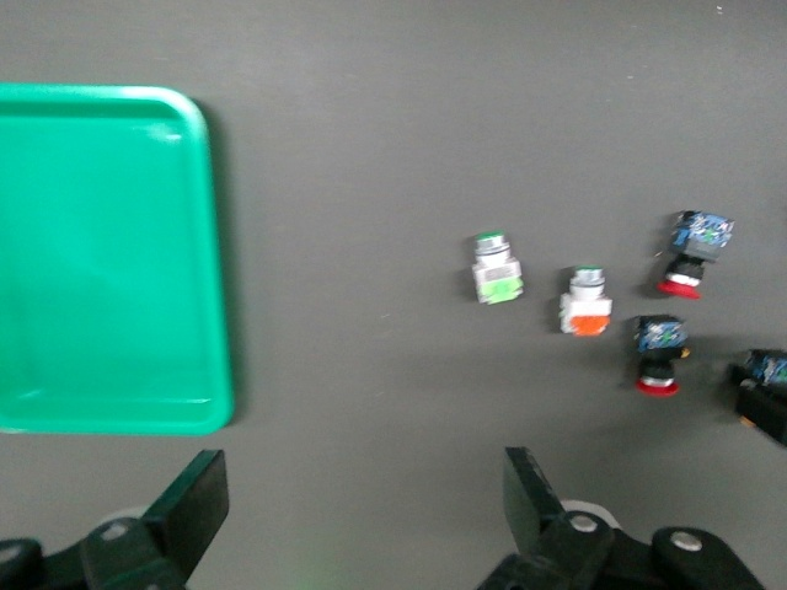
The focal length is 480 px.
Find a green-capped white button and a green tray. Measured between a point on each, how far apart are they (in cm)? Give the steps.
Green-capped white button: at (494, 272), depth ≈ 43.4 cm
Green tray: at (112, 258), depth ≈ 46.3 cm
Difference across the image ≈ 36.8 cm
Depth difference = 46.3 - 43.4 = 2.9 cm
Straight-line distance = √(difference across the image² + depth difference²) = √(36.8² + 2.9²) = 36.9 cm
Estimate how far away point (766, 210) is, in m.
0.441
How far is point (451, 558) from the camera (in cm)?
56.4
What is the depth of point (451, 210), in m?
0.447
